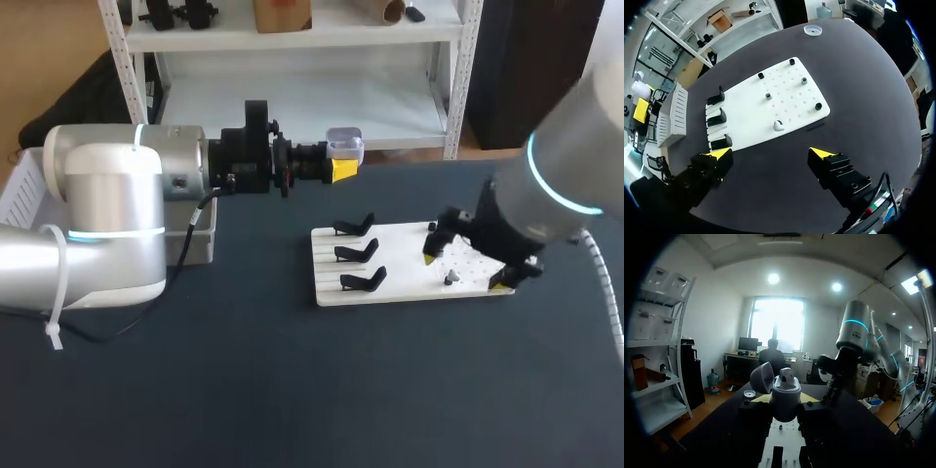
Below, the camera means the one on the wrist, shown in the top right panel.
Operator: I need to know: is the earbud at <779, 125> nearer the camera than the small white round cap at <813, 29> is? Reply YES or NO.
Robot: YES
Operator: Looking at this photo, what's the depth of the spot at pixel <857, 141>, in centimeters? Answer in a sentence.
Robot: The range from the camera to the spot at pixel <857, 141> is 16.0 cm.
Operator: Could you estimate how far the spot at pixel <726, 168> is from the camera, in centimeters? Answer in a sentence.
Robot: The distance between the lens and the spot at pixel <726, 168> is 8.1 cm.
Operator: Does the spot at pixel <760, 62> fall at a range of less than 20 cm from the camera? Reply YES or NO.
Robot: NO
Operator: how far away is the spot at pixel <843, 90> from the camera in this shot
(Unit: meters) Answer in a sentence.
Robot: The range from the camera to the spot at pixel <843, 90> is 0.190 m.
